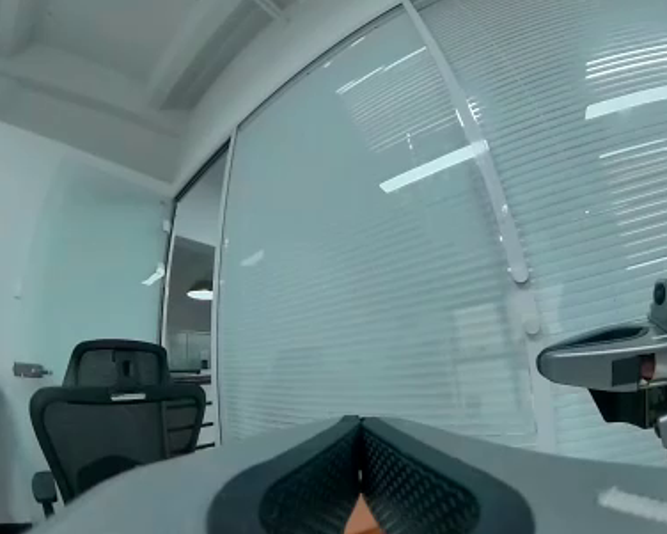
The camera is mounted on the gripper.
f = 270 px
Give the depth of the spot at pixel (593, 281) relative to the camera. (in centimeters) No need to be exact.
Around 36 centimeters.
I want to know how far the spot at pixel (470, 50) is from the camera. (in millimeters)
That's 627 millimeters.
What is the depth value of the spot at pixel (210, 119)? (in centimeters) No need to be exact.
182 centimeters or so.
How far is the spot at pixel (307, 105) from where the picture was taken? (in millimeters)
Somewhere near 1045 millimeters.
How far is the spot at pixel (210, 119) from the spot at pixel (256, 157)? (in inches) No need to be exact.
approx 41 inches
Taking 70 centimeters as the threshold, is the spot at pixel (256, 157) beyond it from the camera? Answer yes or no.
yes
